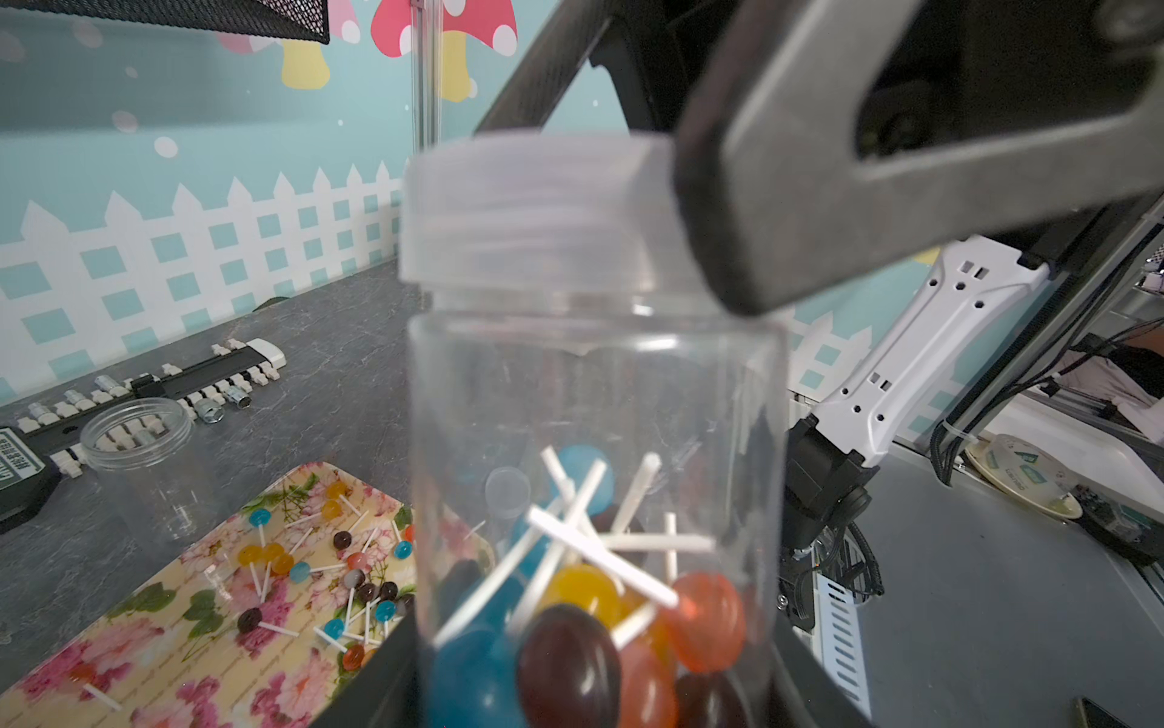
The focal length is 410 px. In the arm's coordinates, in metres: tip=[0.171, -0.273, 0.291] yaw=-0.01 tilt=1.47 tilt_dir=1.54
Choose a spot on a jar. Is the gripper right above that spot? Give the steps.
Jar: at (598, 409)
Going straight down, the gripper lands: below the picture
Offset right in the picture ≈ -0.010 m
Offset up in the picture ≈ -0.009 m, ignoring height (the point only appears above the landing spot because of the viewpoint)
Picture right, in the arm's axes = (cos(yaw), sin(yaw)) = (cos(-0.01), sin(-0.01)) = (1.000, -0.010)
Picture up, in the arm's axes = (-sin(yaw), cos(yaw)) = (0.010, 1.000)
Move = offset right * picture right + offset up * picture up = -0.010 * (1.000, -0.010) + (-0.009) * (0.010, 1.000) = (-0.010, -0.009) m
Target = tip + move = (0.171, -0.273) + (-0.010, -0.009) = (0.161, -0.282) m
Length of the move = sqrt((-0.010)^2 + (-0.009)^2) = 0.013 m
Lined up (within 0.02 m)? 0.013 < 0.02, so yes
